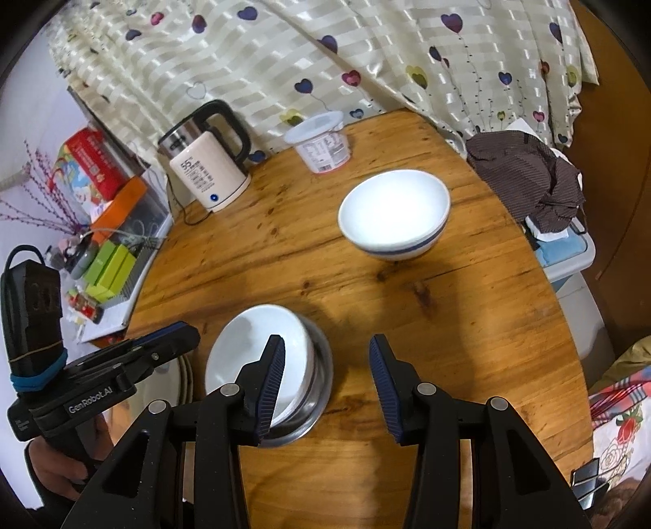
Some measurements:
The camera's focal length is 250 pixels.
In the real scene, the point at x=296, y=457 and the striped bowl at x=395, y=215 are separated by 27 cm, point to point.
The depth at the point at x=282, y=460 is 19 cm.
The depth at the nested bowls at x=252, y=342 is 21 cm.
Seen from the camera, the striped bowl at x=395, y=215 lies at a depth of 26 cm.
